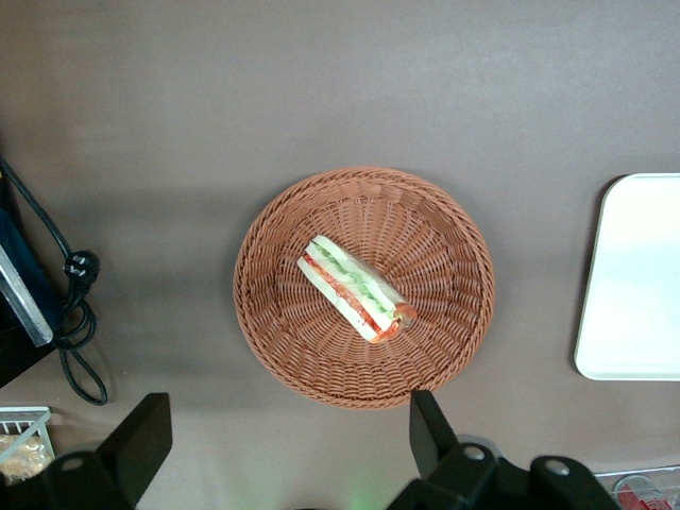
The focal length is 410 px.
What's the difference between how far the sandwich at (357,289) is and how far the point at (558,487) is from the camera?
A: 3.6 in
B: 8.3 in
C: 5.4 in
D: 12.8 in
D
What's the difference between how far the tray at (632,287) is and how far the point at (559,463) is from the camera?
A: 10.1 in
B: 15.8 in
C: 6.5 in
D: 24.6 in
B
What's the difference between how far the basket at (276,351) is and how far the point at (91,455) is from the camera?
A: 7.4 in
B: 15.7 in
B
